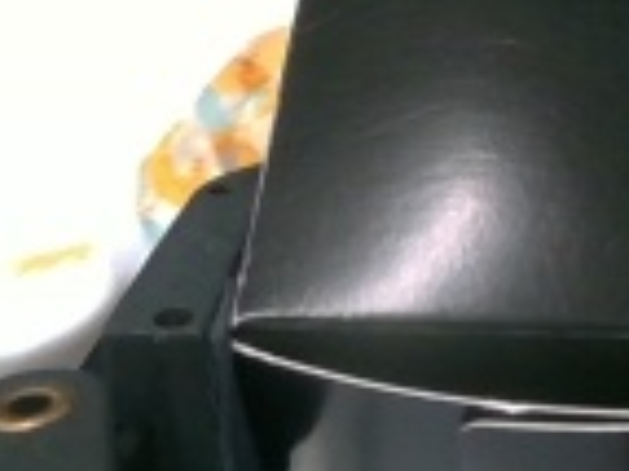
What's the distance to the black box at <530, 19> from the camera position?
93 mm
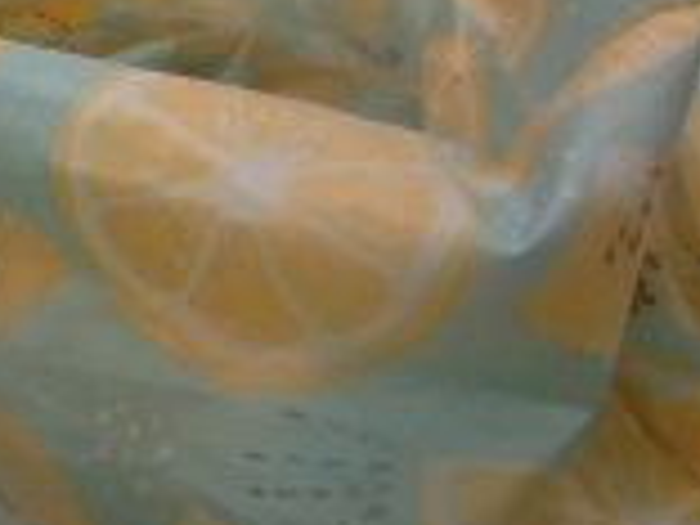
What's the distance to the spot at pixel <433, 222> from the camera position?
89 mm
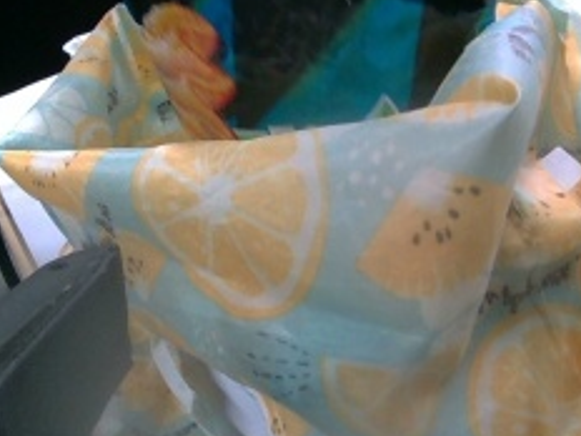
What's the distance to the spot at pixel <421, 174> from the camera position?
93 mm
